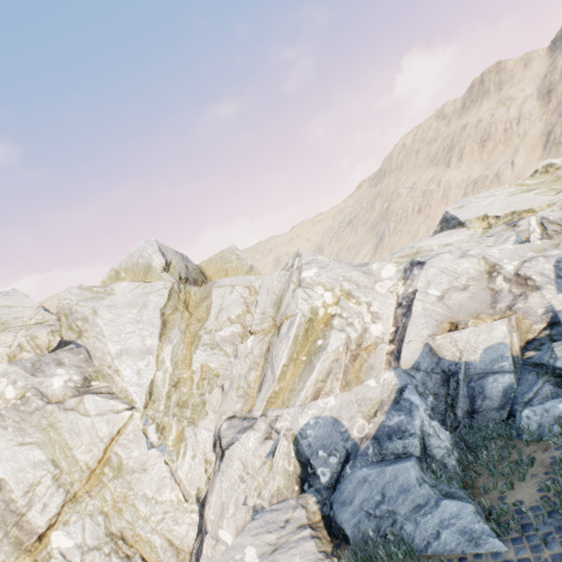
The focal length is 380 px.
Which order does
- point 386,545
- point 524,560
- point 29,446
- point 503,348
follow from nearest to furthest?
point 524,560 → point 386,545 → point 503,348 → point 29,446

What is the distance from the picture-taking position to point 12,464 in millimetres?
14932

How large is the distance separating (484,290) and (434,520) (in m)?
9.15

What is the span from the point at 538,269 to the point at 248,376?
11.6 metres

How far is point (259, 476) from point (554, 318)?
10.7m

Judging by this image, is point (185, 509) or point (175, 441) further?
point (175, 441)

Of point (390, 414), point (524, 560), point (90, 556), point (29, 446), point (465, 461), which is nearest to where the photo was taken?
point (524, 560)

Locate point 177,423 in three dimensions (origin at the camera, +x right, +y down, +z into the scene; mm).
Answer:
(-4550, 6311, 16259)

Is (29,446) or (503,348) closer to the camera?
(503,348)

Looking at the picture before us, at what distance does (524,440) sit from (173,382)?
538 inches

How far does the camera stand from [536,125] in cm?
7284

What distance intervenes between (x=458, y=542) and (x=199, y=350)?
1358 centimetres

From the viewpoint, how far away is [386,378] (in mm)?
11921

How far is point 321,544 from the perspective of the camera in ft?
28.5

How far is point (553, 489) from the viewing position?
7.49 meters

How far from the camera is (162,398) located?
16830 mm

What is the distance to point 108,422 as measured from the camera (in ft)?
52.2

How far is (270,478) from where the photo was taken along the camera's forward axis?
12.1 m

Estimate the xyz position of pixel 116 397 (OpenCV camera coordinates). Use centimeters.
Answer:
(-742, 528, 1665)

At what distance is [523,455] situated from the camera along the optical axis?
858cm

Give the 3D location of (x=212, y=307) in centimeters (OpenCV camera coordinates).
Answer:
(-366, 147, 2013)

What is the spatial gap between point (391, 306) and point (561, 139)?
211 ft
